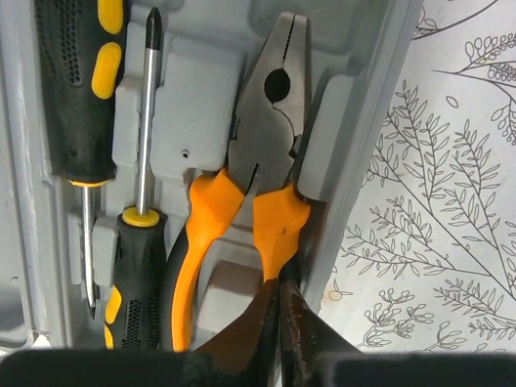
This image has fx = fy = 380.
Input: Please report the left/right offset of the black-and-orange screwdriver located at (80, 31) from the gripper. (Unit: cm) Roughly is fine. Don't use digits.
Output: left: six centimetres
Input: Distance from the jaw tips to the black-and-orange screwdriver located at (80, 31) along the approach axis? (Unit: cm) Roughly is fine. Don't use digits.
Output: four centimetres
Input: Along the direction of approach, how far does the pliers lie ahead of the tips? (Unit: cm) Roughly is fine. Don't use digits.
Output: four centimetres
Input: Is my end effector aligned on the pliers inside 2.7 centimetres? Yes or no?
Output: no
